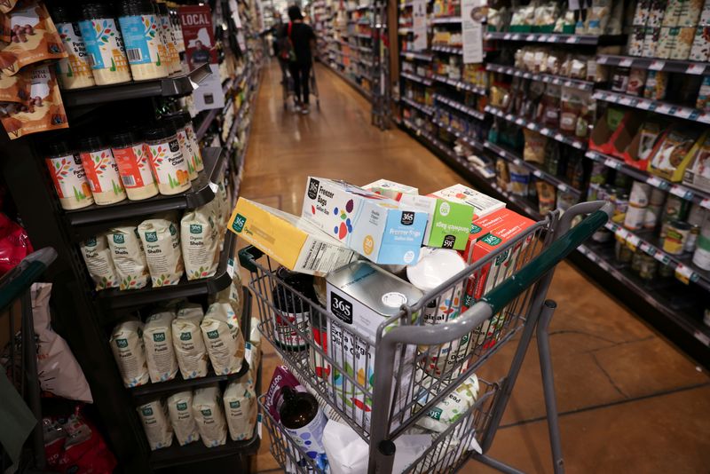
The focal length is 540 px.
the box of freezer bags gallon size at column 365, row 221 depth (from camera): 82.6cm
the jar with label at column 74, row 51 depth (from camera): 96.6cm
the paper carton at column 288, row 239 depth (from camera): 83.5cm
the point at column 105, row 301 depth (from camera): 117.4cm
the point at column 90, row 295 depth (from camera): 115.5cm
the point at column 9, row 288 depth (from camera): 82.3cm
